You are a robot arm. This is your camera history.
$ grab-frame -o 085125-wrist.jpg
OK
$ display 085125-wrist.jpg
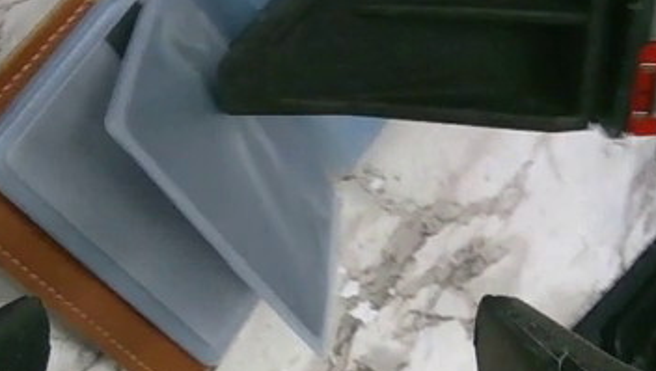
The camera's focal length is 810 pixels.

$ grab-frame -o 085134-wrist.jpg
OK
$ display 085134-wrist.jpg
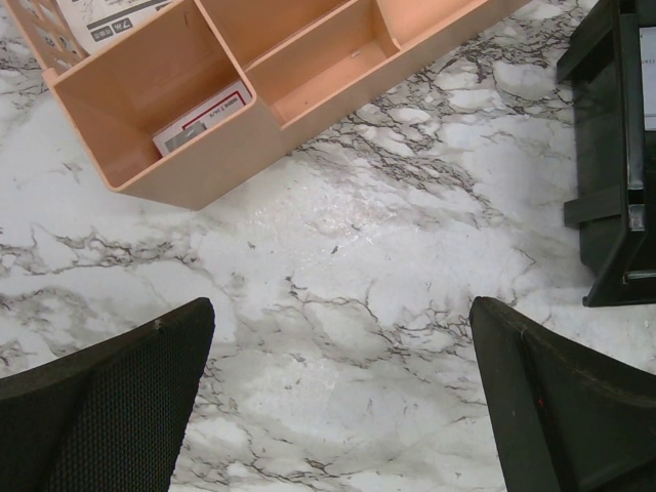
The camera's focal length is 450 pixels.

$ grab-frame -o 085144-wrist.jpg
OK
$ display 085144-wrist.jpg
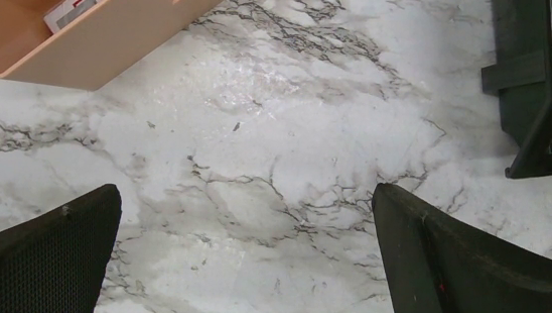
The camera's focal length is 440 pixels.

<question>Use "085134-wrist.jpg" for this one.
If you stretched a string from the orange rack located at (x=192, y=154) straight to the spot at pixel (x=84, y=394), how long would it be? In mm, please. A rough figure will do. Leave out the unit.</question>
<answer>161</answer>
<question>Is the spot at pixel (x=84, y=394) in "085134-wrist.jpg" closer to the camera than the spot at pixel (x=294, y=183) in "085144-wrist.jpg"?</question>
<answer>Yes.</answer>
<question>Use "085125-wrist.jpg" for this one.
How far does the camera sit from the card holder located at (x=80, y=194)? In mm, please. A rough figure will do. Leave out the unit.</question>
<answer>174</answer>
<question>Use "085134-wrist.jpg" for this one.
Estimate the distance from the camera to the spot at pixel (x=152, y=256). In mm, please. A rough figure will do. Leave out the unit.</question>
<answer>309</answer>
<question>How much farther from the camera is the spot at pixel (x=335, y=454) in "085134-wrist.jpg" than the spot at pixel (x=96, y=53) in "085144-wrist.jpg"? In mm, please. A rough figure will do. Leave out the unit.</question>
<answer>60</answer>
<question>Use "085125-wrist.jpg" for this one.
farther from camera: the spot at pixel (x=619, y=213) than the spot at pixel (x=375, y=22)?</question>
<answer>Yes.</answer>
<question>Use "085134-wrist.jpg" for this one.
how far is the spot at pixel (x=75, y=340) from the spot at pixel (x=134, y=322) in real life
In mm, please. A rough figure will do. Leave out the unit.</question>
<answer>44</answer>
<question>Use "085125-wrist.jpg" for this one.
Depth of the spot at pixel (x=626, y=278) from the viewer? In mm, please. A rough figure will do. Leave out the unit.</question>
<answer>408</answer>
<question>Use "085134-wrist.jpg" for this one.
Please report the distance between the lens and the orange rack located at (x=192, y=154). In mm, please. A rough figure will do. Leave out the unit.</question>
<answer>224</answer>
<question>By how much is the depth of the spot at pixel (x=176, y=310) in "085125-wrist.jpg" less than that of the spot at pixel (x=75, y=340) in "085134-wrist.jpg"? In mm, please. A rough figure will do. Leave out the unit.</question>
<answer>116</answer>
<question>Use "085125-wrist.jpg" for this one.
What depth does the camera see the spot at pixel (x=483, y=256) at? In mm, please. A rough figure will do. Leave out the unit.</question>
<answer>325</answer>
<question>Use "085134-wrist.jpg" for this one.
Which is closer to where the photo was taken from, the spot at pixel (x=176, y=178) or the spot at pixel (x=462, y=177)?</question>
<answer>spot at pixel (x=176, y=178)</answer>
